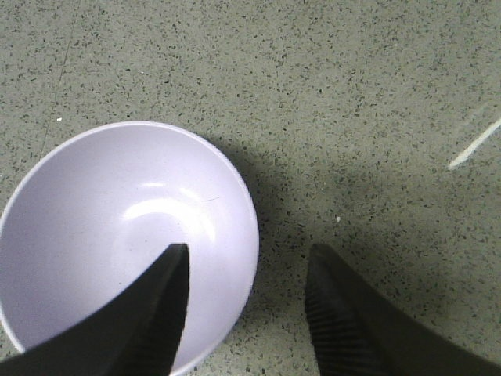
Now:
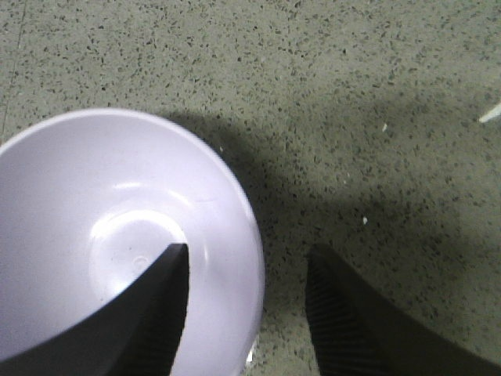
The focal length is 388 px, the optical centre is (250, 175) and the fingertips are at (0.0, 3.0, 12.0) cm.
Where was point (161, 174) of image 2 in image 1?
[177, 177]
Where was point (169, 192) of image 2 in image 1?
[182, 193]
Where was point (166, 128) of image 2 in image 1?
[186, 136]
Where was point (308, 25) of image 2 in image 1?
[292, 71]
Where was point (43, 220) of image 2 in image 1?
[76, 213]
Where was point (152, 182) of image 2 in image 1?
[168, 185]
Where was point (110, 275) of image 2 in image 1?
[128, 263]
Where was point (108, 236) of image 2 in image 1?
[129, 230]
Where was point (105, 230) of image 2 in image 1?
[127, 225]
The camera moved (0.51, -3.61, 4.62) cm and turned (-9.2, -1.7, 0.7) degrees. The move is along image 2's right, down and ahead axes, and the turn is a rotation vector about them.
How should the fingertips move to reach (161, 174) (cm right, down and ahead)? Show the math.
In image 1: (177, 177)
Lens distortion: small
Corrected for the turn = (177, 177) rotated by (9.2, 1.7, -0.7) degrees = (188, 115)
Shift in y = 115 - 174 = -59 px
Pixels from centre = 115 - 175 = -60 px
Depth = (focal length * move down - pixels from centre * move ahead) / shift = (388 * (-3.61) - (-60) * 4.62) / (-59) = (-1400.68 - (-277.2)) / (-59) = -1123.48 / (-59) = 19.0 cm
Right of the camera = (x - centre x) * depth / focal length = (161 - 250) * 19.0 / 388 = -4.4 cm
Down from the camera = (y - centre y) * depth / focal length = (174 - 175) * 19.0 / 388 = 0.0 cm
Offset = (right, down, depth) - fingertips = (-4.4, 0.0, 19.0) - (0.0, 3.0, 12.0) = (-4.4, -3.0, 7.0) cm
Would the fingertips close on that exact spot? no
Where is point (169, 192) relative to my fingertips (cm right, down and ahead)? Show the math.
In image 1: (182, 193)
Lens distortion: small
Corrected for the turn = (182, 193) rotated by (9.2, 1.7, -0.7) degrees = (193, 131)
Shift in y = 131 - 192 = -61 px
Pixels from centre = 131 - 175 = -44 px
Depth = (focal length * move down - pixels from centre * move ahead) / shift = (388 * (-3.61) - (-44) * 4.62) / (-61) = (-1400.68 - (-203.28)) / (-61) = -1197.4 / (-61) = 19.6 cm
Right of the camera = (x - centre x) * depth / focal length = (169 - 250) * 19.6 / 388 = -4.1 cm
Down from the camera = (y - centre y) * depth / focal length = (192 - 175) * 19.6 / 388 = 0.9 cm
Offset = (right, down, depth) - fingertips = (-4.1, 0.9, 19.6) - (0.0, 3.0, 12.0) = (-4.1, -2.1, 7.6) cm
Would the fingertips close on that exact spot? no
